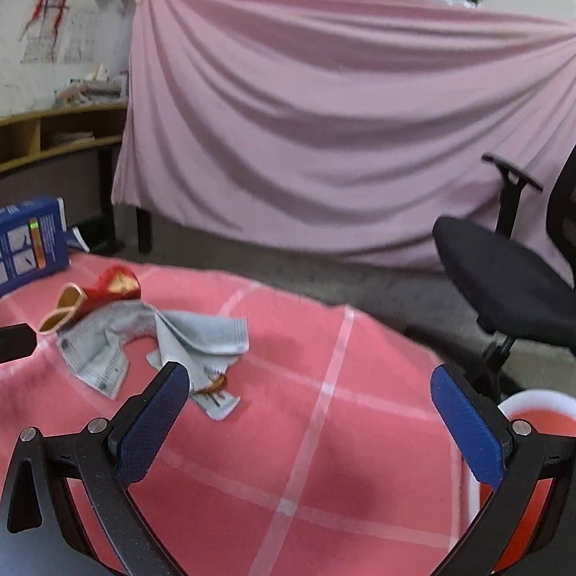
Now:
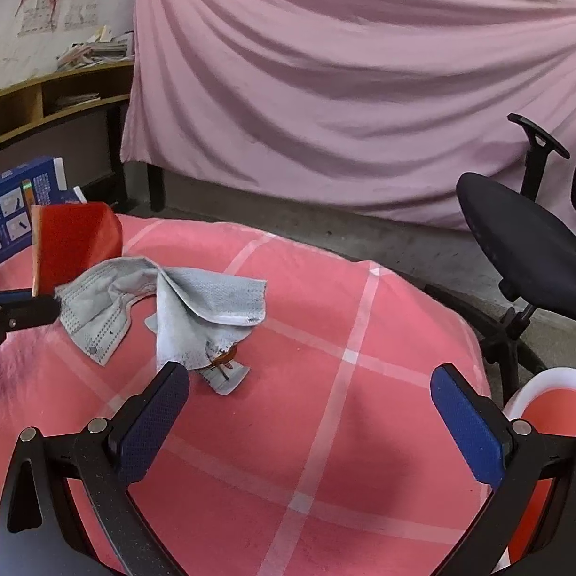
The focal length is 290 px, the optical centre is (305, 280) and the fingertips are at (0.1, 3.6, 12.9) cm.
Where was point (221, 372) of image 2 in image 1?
[214, 401]
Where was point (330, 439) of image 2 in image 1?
[310, 455]
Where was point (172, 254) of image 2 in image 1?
[169, 301]
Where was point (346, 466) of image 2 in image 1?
[326, 477]
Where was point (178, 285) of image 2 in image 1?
[174, 323]
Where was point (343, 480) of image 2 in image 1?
[325, 489]
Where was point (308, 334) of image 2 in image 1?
[289, 370]
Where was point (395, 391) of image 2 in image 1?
[369, 417]
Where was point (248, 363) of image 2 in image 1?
[238, 394]
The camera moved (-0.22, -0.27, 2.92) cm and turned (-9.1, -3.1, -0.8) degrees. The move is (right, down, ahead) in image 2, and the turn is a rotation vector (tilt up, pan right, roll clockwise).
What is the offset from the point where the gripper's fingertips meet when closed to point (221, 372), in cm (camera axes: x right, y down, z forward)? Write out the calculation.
In image 1: (214, 401)
Lens distortion: too large to triangulate
Estimated depth ~ 15.3 cm
Right of the camera ~ -4.8 cm
Down from the camera ~ 5.2 cm
From the fingertips = (right, down, depth) - fingertips = (-4.8, 5.2, 15.3) - (0.1, 3.6, 12.9) = (-4.9, 1.6, 2.4) cm
Between the fingers? no
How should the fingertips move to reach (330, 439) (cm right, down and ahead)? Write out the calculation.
In image 1: (310, 455)
Lens distortion: too large to triangulate
Estimated depth ~ 13.1 cm
Right of the camera ~ 1.2 cm
Down from the camera ~ 8.1 cm
From the fingertips = (right, down, depth) - fingertips = (1.2, 8.1, 13.1) - (0.1, 3.6, 12.9) = (1.1, 4.5, 0.2) cm
Between the fingers? no
